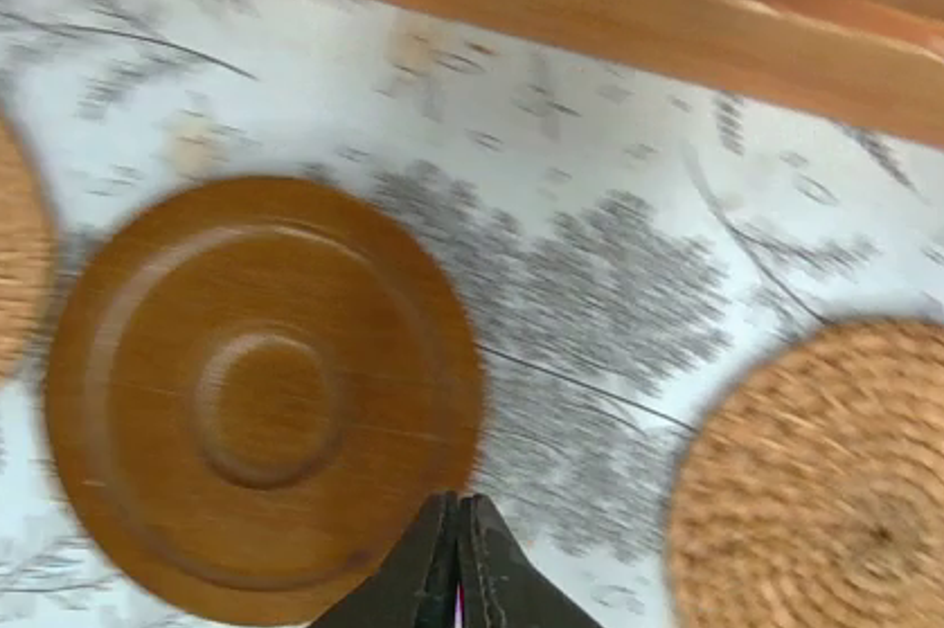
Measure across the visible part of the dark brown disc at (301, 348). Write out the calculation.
Real span: about 10.7 cm
Endpoints: (97, 539), (416, 241)
Apparent span = sqrt((416 - 97)^2 + (539 - 241)^2) = 437 px
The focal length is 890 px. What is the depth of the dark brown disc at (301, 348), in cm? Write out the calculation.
Distance from the camera = focal length * real span / apparent span = 890 * 10.7 / 437 = 21.8 cm
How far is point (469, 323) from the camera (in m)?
0.208
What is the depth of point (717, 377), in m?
0.218
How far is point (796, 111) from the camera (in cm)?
21.3
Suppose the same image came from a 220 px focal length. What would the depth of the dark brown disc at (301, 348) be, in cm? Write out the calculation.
Distance from the camera = focal length * real span / apparent span = 220 * 10.7 / 437 = 5.4 cm
